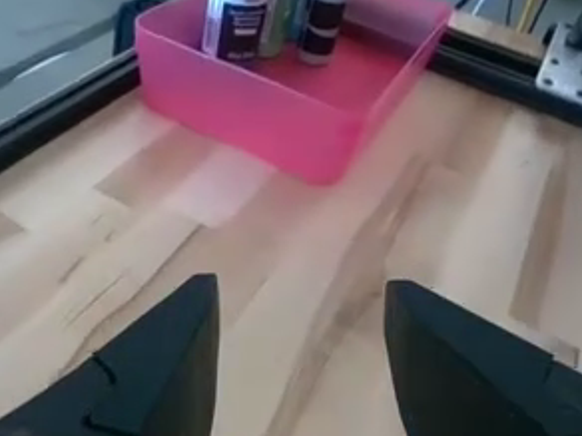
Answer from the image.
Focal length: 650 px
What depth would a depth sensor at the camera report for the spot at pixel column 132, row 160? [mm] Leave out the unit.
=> 439
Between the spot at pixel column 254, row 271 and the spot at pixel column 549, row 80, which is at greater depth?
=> spot at pixel column 549, row 80
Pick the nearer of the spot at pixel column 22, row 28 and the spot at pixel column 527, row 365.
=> spot at pixel column 527, row 365
